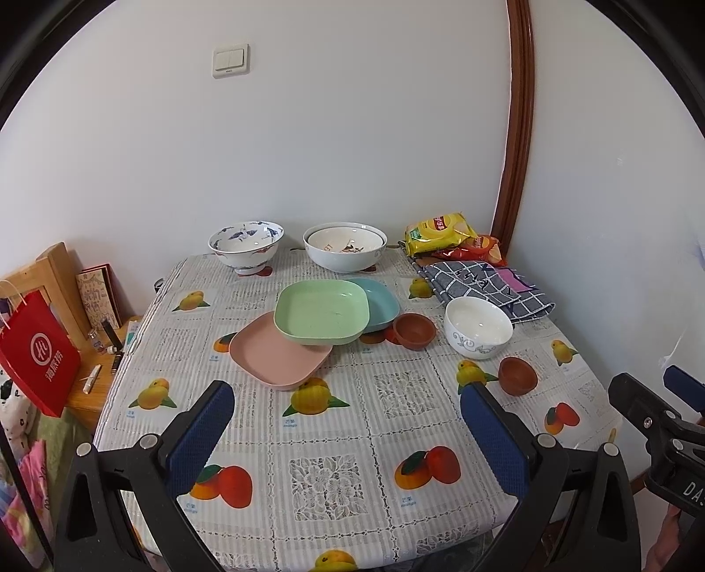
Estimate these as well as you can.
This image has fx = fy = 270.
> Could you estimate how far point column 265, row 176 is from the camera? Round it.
About 61 centimetres
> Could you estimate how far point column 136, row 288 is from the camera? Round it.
About 69 centimetres
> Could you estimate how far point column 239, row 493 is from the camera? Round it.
About 23 centimetres
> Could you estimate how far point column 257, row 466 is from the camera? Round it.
About 26 centimetres
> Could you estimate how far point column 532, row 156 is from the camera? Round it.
About 58 centimetres
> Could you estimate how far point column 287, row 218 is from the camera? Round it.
About 68 centimetres
